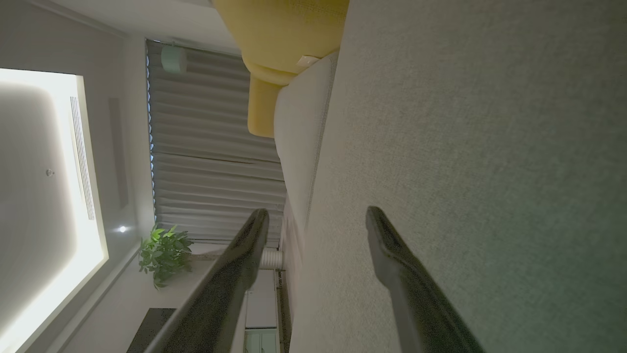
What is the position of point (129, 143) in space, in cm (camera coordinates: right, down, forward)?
(-268.3, -75.4, 343.4)

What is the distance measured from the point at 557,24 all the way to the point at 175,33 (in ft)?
10.821

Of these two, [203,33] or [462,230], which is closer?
[462,230]

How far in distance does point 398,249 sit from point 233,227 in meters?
4.405

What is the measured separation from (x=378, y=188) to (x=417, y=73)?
0.090m

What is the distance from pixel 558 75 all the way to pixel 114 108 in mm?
4179

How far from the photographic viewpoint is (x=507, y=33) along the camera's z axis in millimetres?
112

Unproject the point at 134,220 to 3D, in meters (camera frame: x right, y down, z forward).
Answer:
(-2.878, 0.402, 3.815)

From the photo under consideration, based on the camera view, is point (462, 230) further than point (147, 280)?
No

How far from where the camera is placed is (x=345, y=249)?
0.260 meters

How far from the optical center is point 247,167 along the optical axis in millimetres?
3932

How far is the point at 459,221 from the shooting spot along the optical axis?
133mm

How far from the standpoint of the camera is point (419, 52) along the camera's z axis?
0.565 feet

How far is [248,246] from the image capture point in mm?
84

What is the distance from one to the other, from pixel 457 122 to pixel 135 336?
3397 millimetres

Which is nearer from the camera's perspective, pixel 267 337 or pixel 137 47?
pixel 267 337

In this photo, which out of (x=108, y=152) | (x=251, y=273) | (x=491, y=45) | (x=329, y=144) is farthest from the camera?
(x=108, y=152)

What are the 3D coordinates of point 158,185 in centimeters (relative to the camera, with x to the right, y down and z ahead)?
(-245.9, -17.1, 377.5)

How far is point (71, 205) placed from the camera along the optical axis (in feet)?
8.199

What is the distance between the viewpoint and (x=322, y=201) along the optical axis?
0.366 meters

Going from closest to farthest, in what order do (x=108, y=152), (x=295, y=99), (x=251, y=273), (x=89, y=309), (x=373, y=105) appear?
(x=251, y=273) → (x=373, y=105) → (x=295, y=99) → (x=89, y=309) → (x=108, y=152)

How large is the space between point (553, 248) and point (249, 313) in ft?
9.616

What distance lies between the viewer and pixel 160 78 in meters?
3.303
